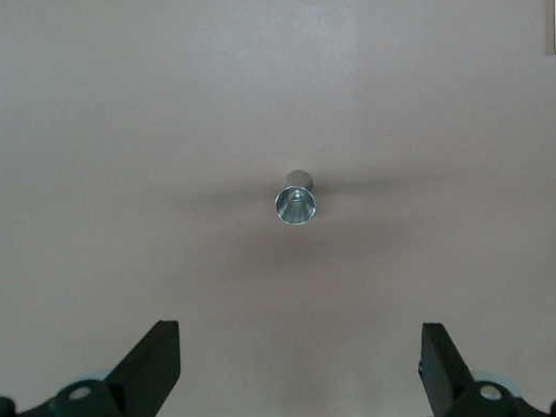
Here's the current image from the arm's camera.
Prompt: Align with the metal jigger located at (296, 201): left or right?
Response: Left.

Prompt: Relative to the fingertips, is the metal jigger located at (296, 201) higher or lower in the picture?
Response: Higher.

